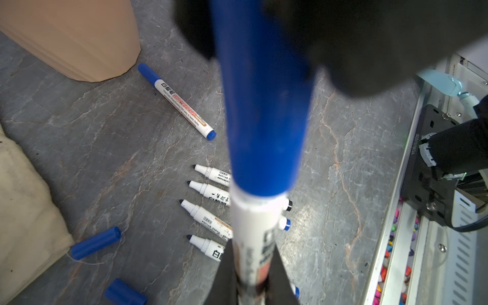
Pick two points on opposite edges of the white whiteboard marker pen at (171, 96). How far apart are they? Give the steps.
True span ~ 13.9 cm
Endpoints: (139, 64), (213, 137)
Apparent span = sqrt((213 - 139)**2 + (137 - 64)**2) = 104 px
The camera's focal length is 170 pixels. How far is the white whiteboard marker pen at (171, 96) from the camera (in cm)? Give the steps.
Depth = focal length * true span / apparent span = 170 * 13.9 / 104 = 22.7 cm
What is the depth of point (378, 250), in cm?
21.5
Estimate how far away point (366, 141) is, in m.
0.269
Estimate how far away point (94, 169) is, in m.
0.189
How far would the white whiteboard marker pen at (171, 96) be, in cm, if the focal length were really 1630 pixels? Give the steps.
Depth = focal length * true span / apparent span = 1630 * 13.9 / 104 = 217.9 cm
